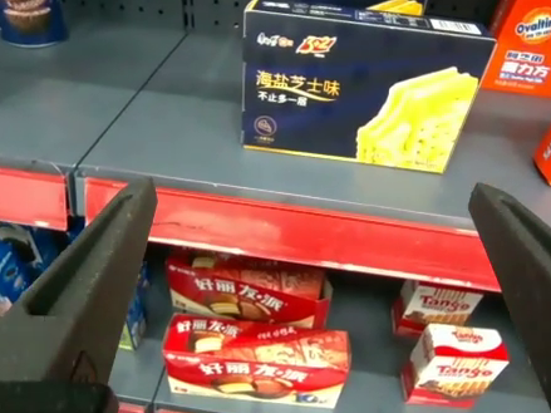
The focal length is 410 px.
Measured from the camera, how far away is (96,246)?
93mm

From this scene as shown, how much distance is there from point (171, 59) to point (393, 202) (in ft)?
0.964

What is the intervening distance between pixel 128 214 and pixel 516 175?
34.6cm

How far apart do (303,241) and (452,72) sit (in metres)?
0.163

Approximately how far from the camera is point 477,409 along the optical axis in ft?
2.029

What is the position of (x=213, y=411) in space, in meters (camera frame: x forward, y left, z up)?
(0.573, 0.084, -0.283)

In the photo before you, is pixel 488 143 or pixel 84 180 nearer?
pixel 84 180

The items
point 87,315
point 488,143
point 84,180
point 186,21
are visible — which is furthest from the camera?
point 186,21

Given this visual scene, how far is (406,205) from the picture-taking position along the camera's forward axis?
0.308m

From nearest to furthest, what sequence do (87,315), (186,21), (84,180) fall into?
(87,315), (84,180), (186,21)

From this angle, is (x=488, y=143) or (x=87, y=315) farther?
(x=488, y=143)

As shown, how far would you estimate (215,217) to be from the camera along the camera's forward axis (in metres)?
0.304

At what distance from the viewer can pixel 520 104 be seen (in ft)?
1.504

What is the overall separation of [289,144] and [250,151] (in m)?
0.032

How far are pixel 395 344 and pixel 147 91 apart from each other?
0.548 meters

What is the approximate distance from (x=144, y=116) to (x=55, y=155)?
0.082m

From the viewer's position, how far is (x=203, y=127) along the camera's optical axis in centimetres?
35.9

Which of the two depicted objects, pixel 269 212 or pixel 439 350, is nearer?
pixel 269 212

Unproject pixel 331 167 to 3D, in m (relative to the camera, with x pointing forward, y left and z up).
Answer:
(0.335, -0.047, 0.032)

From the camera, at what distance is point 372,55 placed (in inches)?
11.27

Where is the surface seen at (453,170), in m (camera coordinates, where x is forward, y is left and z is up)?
(0.347, -0.153, 0.031)

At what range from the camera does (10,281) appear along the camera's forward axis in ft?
2.028

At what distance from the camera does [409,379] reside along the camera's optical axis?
2.002 ft
